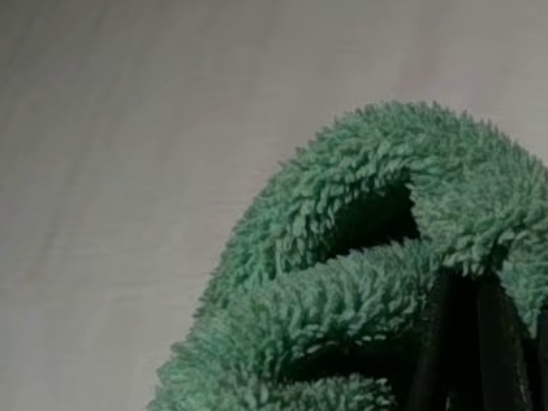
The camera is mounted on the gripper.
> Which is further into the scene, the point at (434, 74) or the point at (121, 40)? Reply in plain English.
the point at (121, 40)
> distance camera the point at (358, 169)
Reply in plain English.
About 0.119 m.
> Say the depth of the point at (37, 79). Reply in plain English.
0.271 m from the camera.
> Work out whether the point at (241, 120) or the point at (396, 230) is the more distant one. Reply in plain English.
Farther: the point at (241, 120)
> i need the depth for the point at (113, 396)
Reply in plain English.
0.193 m or so.
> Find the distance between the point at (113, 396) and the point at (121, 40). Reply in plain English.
0.110 m
